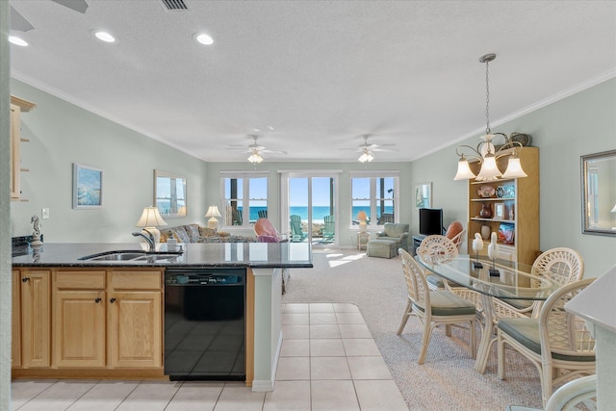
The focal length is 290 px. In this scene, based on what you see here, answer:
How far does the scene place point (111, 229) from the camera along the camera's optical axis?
4211 millimetres

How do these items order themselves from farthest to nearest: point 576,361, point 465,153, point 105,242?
point 465,153 > point 105,242 > point 576,361

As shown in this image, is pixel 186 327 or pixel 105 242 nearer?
pixel 186 327

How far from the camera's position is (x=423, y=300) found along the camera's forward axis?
8.32 feet

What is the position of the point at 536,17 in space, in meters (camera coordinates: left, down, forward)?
(-1.60, -1.31, 2.03)

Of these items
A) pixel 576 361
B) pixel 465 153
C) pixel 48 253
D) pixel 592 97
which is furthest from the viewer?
pixel 465 153

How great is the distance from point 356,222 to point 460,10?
6.84m

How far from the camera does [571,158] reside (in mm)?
3279

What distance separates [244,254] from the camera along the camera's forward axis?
97.0 inches

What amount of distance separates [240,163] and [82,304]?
6.63 meters

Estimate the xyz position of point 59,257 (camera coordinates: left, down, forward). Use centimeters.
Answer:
(198, 41, 230)

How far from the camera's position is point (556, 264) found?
9.20 feet

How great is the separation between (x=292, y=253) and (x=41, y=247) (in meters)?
2.40

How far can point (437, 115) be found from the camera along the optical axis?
14.0ft

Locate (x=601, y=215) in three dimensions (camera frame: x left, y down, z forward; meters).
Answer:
(-2.98, 0.10, 2.94)

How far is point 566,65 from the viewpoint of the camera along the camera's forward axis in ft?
8.98

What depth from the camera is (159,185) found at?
557 cm

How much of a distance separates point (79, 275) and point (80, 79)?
2158 mm

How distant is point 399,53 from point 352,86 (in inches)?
29.2

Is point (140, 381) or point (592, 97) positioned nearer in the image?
point (140, 381)

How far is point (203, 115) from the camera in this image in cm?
420

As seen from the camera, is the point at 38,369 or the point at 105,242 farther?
the point at 105,242

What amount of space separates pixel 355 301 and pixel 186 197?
4862mm
